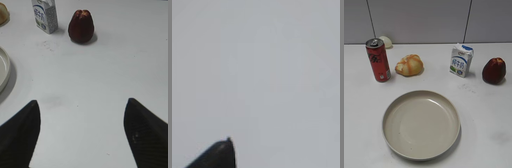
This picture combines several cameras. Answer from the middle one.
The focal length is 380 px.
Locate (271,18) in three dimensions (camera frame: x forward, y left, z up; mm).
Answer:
(541, -22, 94)

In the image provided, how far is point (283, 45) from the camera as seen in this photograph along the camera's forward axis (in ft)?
1.634

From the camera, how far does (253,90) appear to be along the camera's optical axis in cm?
45.9

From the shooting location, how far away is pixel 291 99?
43.6cm

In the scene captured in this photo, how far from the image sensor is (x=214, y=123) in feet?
1.440

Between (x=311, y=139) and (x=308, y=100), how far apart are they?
52 millimetres

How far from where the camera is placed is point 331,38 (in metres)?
0.487

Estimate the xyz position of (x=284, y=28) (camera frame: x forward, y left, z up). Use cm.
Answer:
(52.2, -3.8, 7.7)

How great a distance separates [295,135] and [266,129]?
0.034 meters

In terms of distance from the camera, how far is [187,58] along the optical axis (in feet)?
1.712

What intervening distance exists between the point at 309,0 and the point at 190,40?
0.179 metres

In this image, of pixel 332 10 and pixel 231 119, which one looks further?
pixel 332 10

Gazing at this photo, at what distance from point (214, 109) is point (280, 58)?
104 millimetres

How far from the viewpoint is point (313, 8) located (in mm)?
536

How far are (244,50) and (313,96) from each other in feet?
0.412

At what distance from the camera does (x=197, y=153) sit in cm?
41.8

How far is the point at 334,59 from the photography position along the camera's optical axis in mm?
462

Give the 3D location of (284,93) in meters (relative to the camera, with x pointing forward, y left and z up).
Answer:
(0.445, -0.033, -0.011)

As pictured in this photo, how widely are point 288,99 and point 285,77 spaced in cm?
3.6
